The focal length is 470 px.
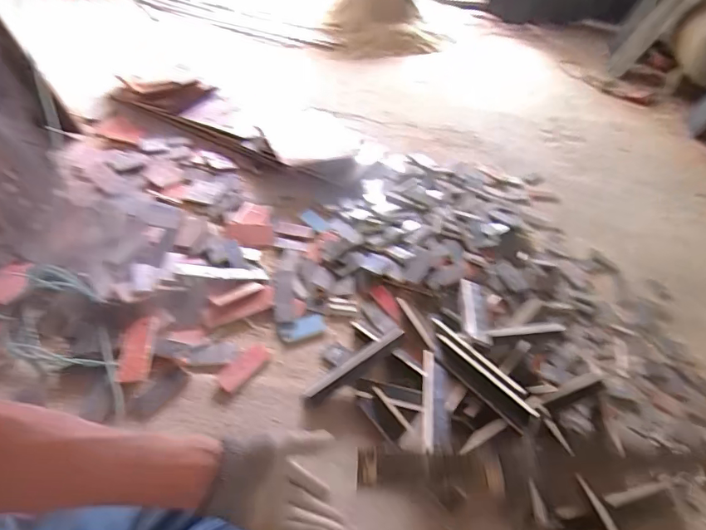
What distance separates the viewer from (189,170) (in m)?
2.431

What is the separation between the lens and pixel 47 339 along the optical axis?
64.86 inches

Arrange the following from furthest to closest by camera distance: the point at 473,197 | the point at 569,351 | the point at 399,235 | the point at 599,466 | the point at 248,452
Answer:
the point at 473,197
the point at 399,235
the point at 569,351
the point at 599,466
the point at 248,452

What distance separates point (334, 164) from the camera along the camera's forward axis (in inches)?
100.24

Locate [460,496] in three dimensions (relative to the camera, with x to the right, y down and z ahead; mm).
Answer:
(284, 610, 1230)

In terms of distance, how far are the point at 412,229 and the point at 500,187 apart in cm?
80.1

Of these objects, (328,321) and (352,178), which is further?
(352,178)

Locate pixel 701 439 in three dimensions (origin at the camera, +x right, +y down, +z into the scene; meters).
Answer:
(1.181, 0.593, 1.581)

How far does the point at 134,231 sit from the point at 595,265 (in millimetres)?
2112

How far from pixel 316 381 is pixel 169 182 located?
4.731 ft

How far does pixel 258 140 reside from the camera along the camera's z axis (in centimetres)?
259.2

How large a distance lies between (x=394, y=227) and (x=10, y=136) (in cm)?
172.9

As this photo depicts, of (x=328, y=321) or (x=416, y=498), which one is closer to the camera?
(x=416, y=498)

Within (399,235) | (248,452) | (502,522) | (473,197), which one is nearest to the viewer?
(248,452)

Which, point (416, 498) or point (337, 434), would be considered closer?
point (416, 498)

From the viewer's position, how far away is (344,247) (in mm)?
2034

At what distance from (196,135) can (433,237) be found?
1519 millimetres

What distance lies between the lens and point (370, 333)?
1686mm

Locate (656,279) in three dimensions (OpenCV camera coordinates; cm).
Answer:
(140.8, 6.7, 216.3)

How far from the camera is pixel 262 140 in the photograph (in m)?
2.590

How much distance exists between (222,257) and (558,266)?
1504 mm

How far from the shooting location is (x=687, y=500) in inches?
55.06

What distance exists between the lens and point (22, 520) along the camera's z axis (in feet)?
1.569
